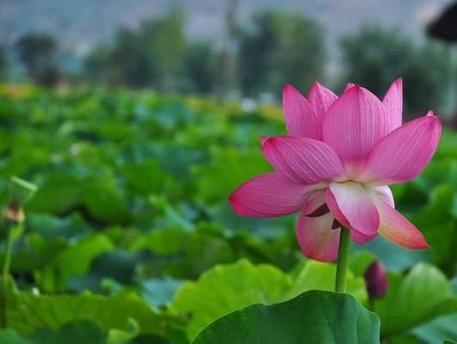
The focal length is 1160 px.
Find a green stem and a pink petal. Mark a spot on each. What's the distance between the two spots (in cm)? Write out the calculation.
Green stem: pixel (342, 261), depth ≈ 107.3 cm
Pink petal: pixel (355, 127), depth ≈ 109.1 cm
Offset in the image plane ≈ 12.5 cm
Depth offset = 109.1 - 107.3 = 1.8 cm
Total distance = √(offset in the image plane² + depth offset²) = √(12.5² + 1.8²) = 12.6 cm
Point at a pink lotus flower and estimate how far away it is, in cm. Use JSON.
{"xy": [341, 167], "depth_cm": 108.6}
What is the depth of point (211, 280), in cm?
151.6
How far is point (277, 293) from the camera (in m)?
1.560
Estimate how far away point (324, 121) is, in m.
1.094
